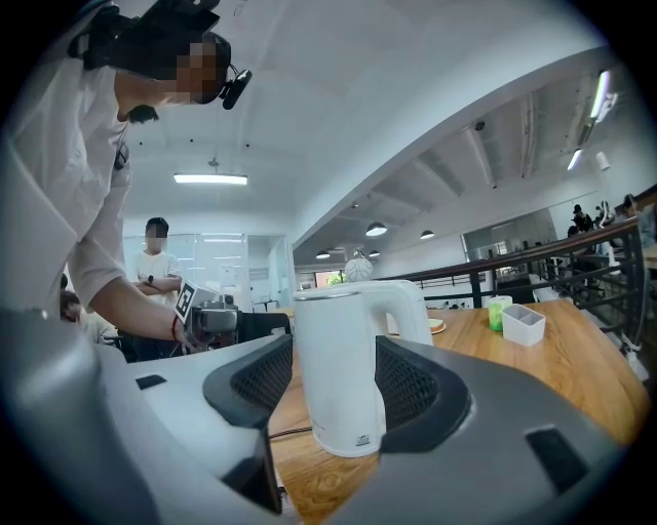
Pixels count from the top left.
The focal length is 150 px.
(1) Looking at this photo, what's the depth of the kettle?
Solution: Approximately 0.16 m
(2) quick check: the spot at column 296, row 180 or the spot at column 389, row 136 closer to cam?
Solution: The spot at column 389, row 136
